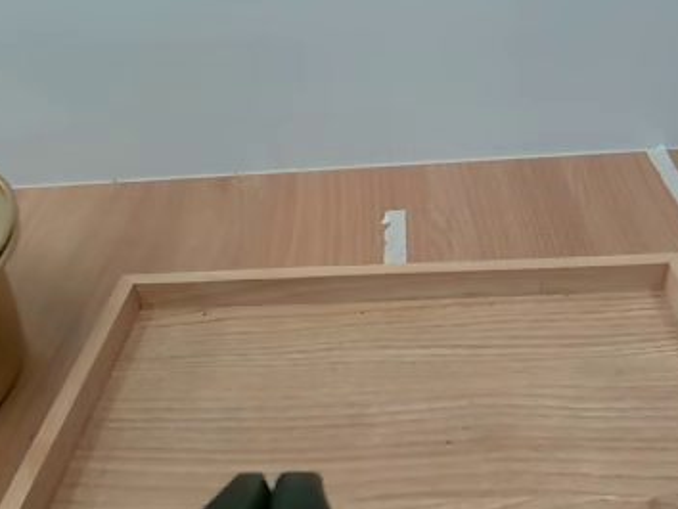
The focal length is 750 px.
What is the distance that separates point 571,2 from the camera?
416 mm

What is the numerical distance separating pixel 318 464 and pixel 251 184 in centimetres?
25.0

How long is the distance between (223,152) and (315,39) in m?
0.097

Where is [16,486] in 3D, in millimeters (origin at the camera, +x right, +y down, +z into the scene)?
(-111, 80, 251)

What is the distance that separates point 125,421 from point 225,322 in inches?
2.70

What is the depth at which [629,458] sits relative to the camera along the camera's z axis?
25.4 centimetres

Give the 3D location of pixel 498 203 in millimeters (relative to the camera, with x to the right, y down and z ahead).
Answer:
(92, -29, 430)

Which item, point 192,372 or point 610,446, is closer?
point 610,446

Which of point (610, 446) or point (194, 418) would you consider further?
point (194, 418)

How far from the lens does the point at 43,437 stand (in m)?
0.271

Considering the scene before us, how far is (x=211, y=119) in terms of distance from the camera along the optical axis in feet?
1.547

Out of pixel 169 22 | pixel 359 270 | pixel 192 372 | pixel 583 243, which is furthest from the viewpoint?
pixel 169 22

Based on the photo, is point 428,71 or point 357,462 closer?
point 357,462

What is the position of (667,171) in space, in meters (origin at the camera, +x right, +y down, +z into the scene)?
(0.197, -0.050, 0.442)

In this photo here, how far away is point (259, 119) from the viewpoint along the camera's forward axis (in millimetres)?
469

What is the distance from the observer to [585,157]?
468 millimetres

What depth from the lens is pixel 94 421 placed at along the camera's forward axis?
0.296m

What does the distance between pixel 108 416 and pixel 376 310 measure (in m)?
0.124

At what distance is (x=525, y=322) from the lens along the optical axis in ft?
1.055

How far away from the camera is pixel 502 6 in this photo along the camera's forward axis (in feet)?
1.376

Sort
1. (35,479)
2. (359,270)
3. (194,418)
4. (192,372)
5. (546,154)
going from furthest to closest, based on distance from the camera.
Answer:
(546,154) → (359,270) → (192,372) → (194,418) → (35,479)

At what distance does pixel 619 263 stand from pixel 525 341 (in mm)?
58

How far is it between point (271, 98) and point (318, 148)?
43mm
